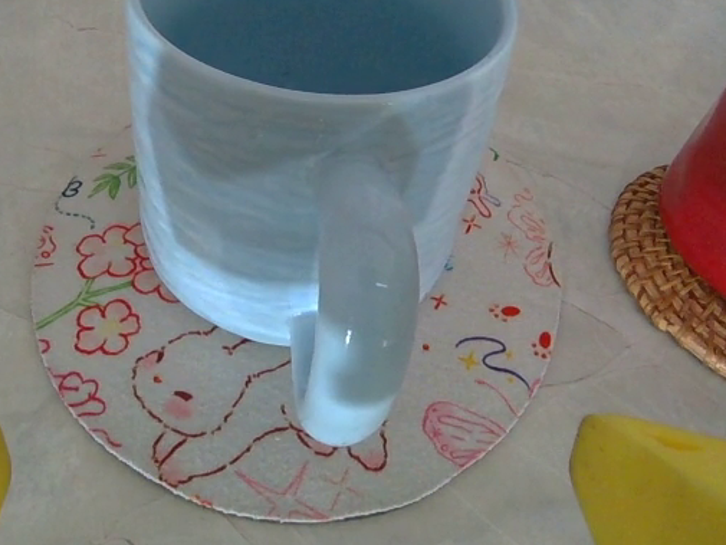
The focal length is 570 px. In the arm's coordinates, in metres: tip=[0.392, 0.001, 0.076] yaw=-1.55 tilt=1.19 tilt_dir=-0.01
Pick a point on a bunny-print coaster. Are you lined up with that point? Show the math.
Bunny-print coaster: at (187, 400)
Where the gripper would land if it went straight down: (268, 542)
Offset right in the image ≈ -0.023 m
Offset up in the image ≈ 0.034 m
Image right, in the arm's axes = (cos(yaw), sin(yaw)) = (cos(-1.55), sin(-1.55)) = (0.021, -1.000)
Image up, in the arm's axes = (-sin(yaw), cos(yaw)) = (1.000, 0.021)
Move = offset right × image right + offset up × image up = -0.023 × (0.021, -1.000) + 0.034 × (1.000, 0.021) = (0.034, 0.024) m
Goal = tip + move = (0.392, 0.001) + (0.034, 0.024) = (0.426, 0.025) m
Distance to move = √(0.034² + 0.024²) = 0.042 m
Lined up (within 0.02 m)? 0.042 ≥ 0.02, so no
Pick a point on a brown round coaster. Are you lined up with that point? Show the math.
Brown round coaster: at (680, 302)
Where the gripper would land if it went straight down: (268, 542)
Offset right in the image ≈ 0.131 m
Offset up in the image ≈ 0.069 m
Image right, in the arm's axes = (cos(yaw), sin(yaw)) = (cos(-1.55), sin(-1.55)) = (0.021, -1.000)
Image up, in the arm's axes = (-sin(yaw), cos(yaw)) = (1.000, 0.021)
Move = offset right × image right + offset up × image up = 0.131 × (0.021, -1.000) + 0.069 × (1.000, 0.021) = (0.072, -0.130) m
Goal = tip + move = (0.392, 0.001) + (0.072, -0.130) = (0.464, -0.129) m
Distance to move = √(0.072² + (-0.130)²) = 0.149 m
Lined up (within 0.02 m)? 0.149 ≥ 0.02, so no
